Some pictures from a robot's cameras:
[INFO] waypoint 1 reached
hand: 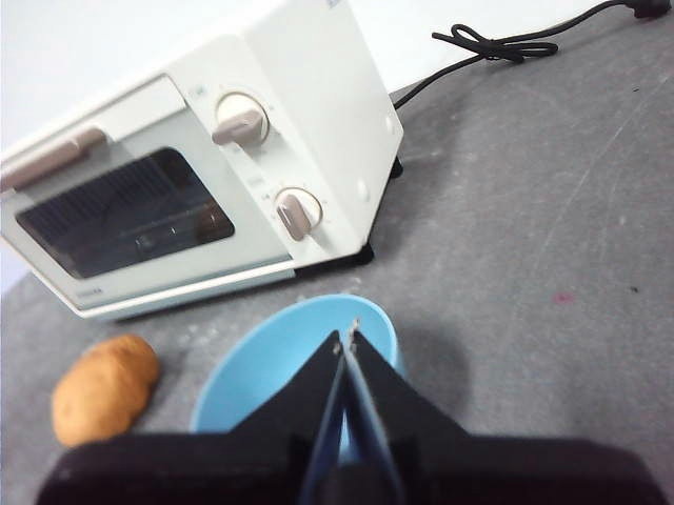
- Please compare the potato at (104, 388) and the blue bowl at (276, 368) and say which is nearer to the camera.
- The blue bowl.
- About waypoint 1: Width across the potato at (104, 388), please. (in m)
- 0.065m.
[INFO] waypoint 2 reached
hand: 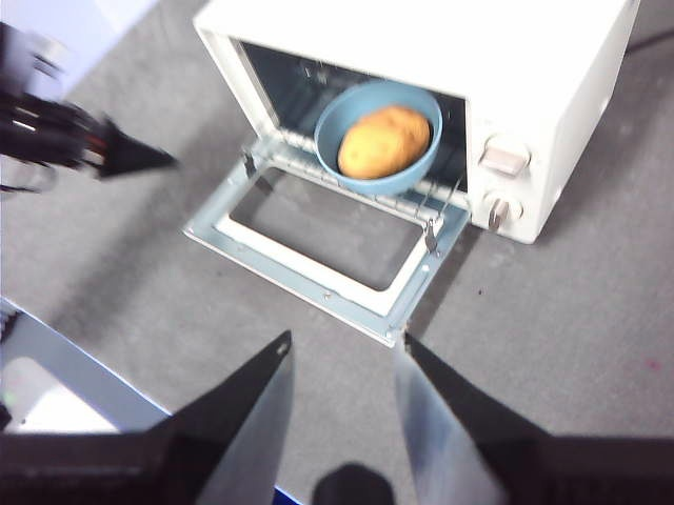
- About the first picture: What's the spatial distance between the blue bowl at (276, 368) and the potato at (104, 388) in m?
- 0.151m.
